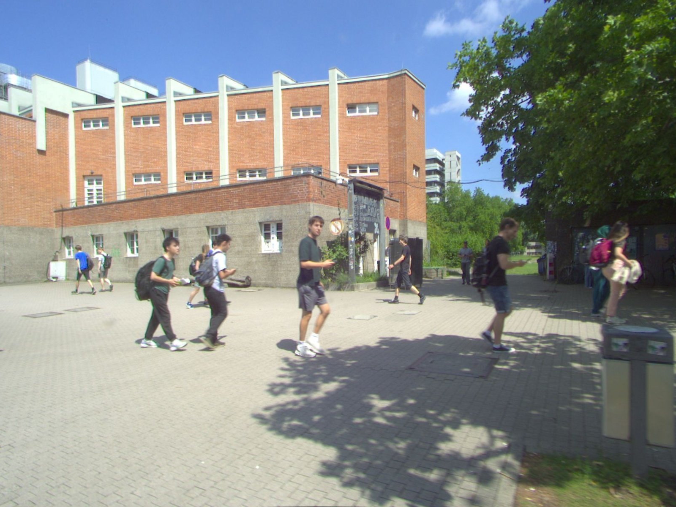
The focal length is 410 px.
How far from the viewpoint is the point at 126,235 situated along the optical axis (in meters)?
20.9

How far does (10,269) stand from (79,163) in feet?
23.7

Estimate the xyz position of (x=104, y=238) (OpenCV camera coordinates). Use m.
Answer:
(-12.45, -0.75, 21.57)

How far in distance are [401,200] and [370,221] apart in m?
7.41

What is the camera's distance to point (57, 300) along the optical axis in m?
13.2

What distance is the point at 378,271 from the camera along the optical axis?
56.9ft

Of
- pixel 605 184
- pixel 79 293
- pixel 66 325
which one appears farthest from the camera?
pixel 79 293

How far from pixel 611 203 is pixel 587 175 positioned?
1.29 metres

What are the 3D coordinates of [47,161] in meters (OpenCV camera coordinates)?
(-17.05, -5.19, 23.64)

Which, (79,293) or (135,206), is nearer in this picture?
(79,293)

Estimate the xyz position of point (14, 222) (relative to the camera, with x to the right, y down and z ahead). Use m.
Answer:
(-17.87, -1.64, 22.07)

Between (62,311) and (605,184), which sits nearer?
(62,311)

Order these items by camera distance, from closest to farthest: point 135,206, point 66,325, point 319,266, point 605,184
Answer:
point 319,266
point 66,325
point 605,184
point 135,206

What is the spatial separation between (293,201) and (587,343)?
11.4 m

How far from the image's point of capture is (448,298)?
12.0 meters

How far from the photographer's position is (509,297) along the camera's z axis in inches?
220

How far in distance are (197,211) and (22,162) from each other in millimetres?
12559

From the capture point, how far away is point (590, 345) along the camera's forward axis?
5924 millimetres

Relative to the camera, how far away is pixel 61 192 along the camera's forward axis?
79.8ft

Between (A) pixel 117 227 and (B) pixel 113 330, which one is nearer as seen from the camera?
(B) pixel 113 330

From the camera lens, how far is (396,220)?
23.1 meters

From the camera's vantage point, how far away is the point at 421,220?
2541 cm

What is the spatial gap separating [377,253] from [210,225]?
845 cm
